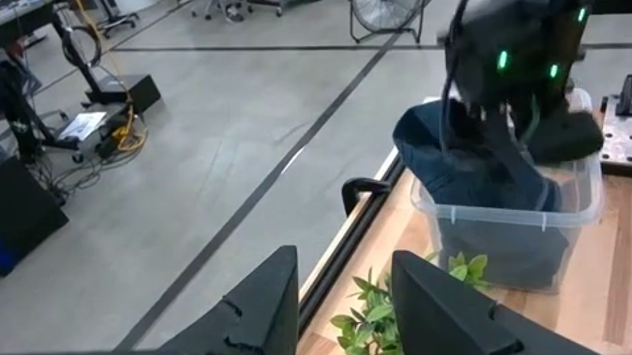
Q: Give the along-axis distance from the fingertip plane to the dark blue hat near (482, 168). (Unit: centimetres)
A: 34.6 centimetres
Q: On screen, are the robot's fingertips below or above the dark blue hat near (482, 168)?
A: below
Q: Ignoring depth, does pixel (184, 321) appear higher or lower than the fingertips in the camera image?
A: lower
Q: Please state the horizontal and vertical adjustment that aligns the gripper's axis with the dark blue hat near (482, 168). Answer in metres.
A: right 0.173 metres / down 0.078 metres
